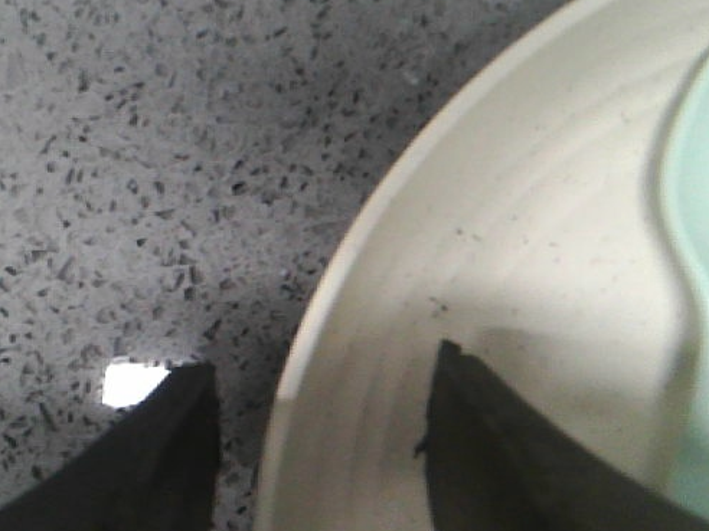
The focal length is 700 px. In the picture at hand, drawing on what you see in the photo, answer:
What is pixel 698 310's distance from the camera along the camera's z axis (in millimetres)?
129

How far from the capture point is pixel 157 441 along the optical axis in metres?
0.088

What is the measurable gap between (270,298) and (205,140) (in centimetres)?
3.2

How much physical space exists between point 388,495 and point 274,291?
0.042 meters

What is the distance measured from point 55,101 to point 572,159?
95 mm

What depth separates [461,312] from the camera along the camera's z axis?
12.7cm

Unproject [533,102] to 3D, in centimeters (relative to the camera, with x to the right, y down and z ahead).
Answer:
(2.8, -2.6, 11.3)

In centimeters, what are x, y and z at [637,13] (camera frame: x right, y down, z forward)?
(4.3, -3.9, 11.0)

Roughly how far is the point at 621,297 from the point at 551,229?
1.8 cm

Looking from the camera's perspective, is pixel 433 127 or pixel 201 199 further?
pixel 201 199

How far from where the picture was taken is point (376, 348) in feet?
0.398

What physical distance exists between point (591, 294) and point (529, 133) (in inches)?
1.29

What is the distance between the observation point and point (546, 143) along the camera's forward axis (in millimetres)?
121

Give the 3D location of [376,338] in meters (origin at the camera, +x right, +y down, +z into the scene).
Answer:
(0.004, 0.012, 0.121)

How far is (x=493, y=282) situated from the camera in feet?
0.420

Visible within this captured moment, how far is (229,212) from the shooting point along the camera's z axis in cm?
13.1

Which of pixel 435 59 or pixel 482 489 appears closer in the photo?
pixel 482 489

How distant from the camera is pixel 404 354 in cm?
12.4

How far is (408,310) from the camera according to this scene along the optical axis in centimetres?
12.2

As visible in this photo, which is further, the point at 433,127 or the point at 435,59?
the point at 435,59

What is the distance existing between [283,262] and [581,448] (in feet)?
0.208
